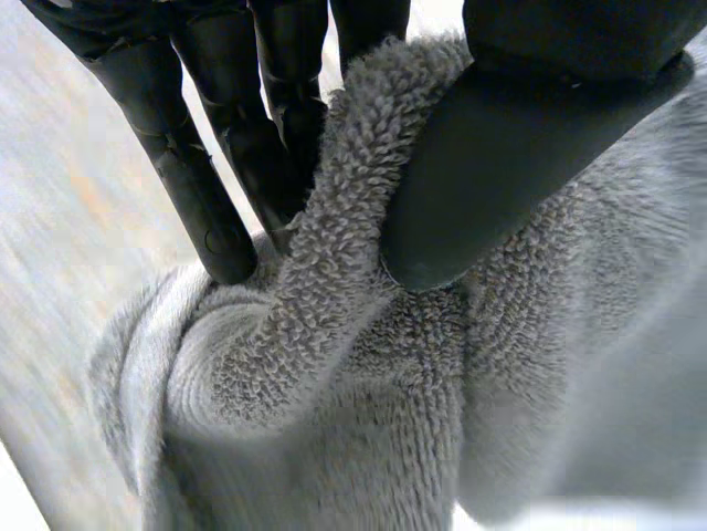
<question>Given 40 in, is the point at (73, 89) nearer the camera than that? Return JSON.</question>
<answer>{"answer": true}</answer>
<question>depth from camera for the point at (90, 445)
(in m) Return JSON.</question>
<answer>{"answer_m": 0.534}</answer>
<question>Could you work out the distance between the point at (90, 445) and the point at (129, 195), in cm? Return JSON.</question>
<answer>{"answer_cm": 32.0}</answer>
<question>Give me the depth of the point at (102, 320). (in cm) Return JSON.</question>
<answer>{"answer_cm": 55.0}</answer>
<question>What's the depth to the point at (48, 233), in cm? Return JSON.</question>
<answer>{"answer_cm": 55.1}</answer>
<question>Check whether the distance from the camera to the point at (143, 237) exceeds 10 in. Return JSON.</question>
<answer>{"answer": true}</answer>
